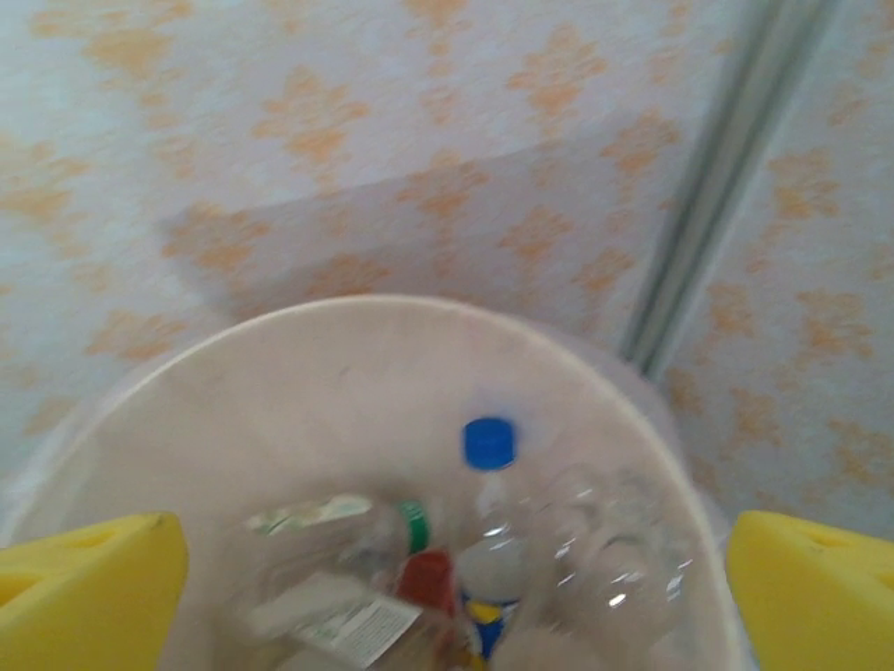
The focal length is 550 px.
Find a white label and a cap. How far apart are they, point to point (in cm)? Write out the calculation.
White label: at (309, 513), depth ~ 34.3 cm
Cap: at (489, 436), depth ~ 30.1 cm
Difference across the image ~ 12.5 cm
Depth difference = 34.3 - 30.1 = 4.2 cm
Distance = sqrt(difference across the image**2 + depth difference**2) = sqrt(12.5**2 + 4.2**2) = 13.2 cm
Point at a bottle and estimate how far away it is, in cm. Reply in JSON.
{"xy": [489, 548], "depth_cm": 31.8}
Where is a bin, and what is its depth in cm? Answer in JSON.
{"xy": [312, 399], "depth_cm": 31.0}
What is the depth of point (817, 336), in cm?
37.2
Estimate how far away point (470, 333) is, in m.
0.27
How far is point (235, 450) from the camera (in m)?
0.29
